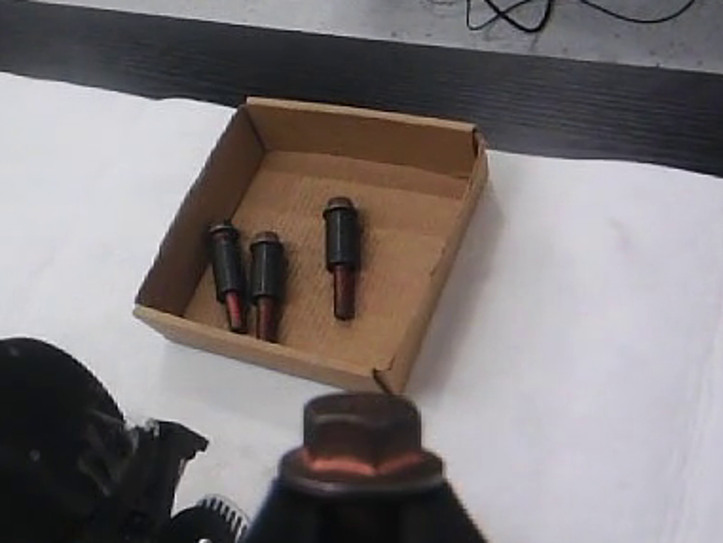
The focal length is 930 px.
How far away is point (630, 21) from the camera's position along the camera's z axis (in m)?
1.494

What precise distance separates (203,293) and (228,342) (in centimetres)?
7.3

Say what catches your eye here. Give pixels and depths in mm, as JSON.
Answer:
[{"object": "black strip", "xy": [665, 107], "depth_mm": 533}, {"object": "cardboard box", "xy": [437, 278], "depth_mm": 485}]

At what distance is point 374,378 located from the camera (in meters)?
0.454

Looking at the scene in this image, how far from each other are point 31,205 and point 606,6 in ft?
3.775

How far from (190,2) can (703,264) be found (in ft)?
5.020

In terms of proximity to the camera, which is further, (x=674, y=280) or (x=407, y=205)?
(x=407, y=205)

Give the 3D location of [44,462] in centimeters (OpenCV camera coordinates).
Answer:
(-8.4, 5.1, 24.7)

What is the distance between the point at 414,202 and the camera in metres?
0.545

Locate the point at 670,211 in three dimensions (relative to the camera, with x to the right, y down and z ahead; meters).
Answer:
(0.163, -0.031, 0.493)

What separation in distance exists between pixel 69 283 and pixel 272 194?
0.142 meters

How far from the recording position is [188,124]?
0.633m

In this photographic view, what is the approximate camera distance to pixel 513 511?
0.438 meters

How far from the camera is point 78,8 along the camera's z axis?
74.0 centimetres

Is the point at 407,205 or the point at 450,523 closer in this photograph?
the point at 450,523

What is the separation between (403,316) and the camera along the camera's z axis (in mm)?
508

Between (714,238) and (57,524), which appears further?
(714,238)

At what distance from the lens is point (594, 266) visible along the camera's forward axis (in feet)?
1.609
